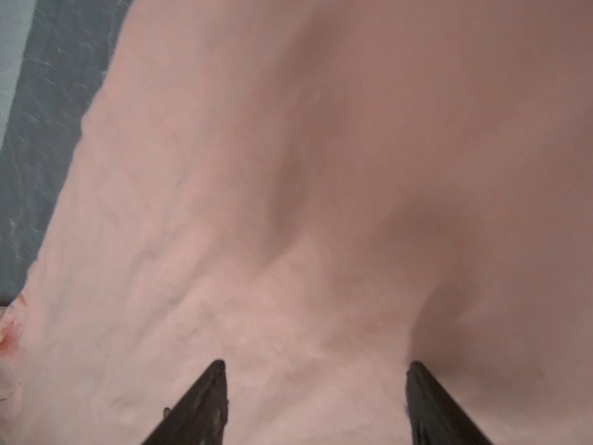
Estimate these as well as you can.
Where does the peach fabric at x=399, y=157 sit relative to the end effector, in its frame, along all three axes?
1: 28 millimeters to the right, 60 millimeters up, 29 millimeters forward
2: 28 millimeters to the left, 60 millimeters down, 29 millimeters forward
3: 28 millimeters to the left, 60 millimeters up, 29 millimeters forward
4: 28 millimeters to the right, 60 millimeters down, 29 millimeters forward

1: 28 millimeters to the right, 60 millimeters up, 29 millimeters forward

